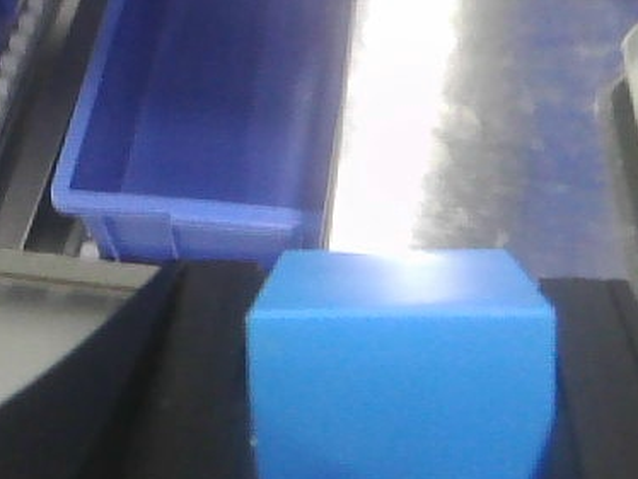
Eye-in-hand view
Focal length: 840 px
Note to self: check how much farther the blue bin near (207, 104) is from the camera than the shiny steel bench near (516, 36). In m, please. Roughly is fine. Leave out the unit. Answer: 0.62
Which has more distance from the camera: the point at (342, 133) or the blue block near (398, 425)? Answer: point at (342, 133)
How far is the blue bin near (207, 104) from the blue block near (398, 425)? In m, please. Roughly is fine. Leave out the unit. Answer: 0.97
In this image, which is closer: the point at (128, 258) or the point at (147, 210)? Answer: point at (147, 210)
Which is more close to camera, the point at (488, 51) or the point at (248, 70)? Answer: point at (488, 51)
